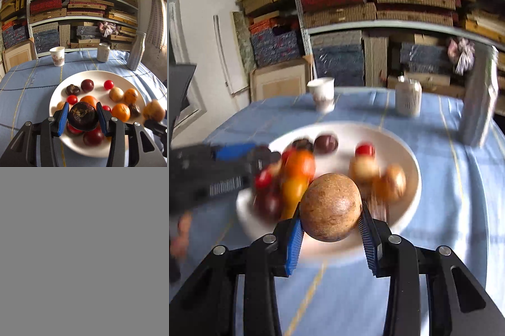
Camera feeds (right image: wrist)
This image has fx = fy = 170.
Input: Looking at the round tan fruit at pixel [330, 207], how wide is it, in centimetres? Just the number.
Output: 3.9
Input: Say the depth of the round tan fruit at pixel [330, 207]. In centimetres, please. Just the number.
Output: 10.1
